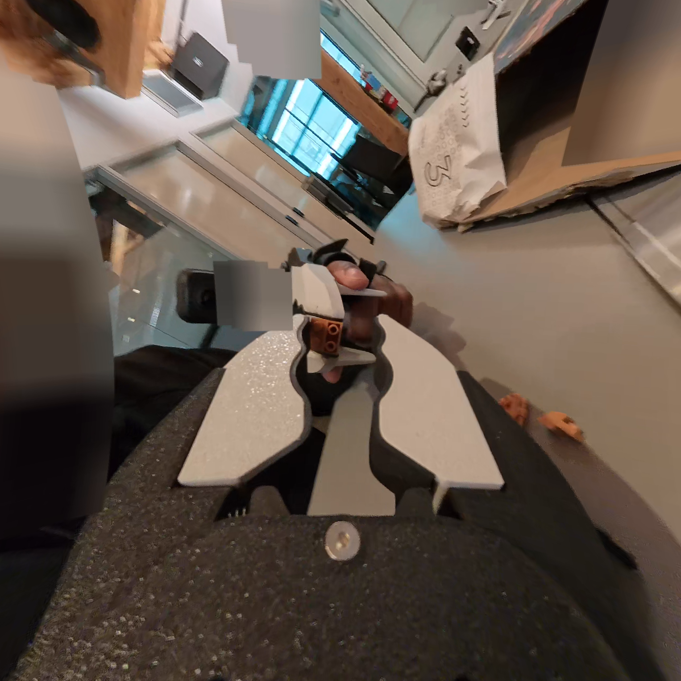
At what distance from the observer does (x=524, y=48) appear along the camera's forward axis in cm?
23.4

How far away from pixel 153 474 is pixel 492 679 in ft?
0.22

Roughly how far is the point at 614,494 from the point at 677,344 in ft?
0.22

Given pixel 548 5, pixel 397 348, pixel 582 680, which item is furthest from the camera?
pixel 548 5

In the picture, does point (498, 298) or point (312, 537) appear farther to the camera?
point (498, 298)

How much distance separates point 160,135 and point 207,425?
3.66 m

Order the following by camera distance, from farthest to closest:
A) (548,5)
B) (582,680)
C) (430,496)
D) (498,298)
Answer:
(548,5) → (498,298) → (430,496) → (582,680)

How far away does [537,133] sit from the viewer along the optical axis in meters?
0.30

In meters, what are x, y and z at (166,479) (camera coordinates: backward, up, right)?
(-0.062, -0.030, -0.037)

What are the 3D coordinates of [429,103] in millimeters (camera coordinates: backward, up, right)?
(-1742, 1410, 524)

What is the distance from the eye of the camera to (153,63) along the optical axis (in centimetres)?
315.9

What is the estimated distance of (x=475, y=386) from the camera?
0.09m

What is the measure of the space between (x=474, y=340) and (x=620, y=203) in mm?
115

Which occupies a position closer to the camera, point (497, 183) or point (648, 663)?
point (648, 663)

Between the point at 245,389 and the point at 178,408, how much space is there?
0.70 inches

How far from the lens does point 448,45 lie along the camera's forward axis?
14.948 feet

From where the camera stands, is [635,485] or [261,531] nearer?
[261,531]

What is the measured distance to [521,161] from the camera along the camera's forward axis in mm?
302

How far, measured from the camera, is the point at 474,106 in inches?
10.56

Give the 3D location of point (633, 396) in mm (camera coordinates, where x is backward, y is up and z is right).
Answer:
(-123, -24, 123)

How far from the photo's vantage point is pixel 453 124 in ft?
0.97

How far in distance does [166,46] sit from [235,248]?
272.4cm

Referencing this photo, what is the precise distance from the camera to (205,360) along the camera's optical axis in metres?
0.41
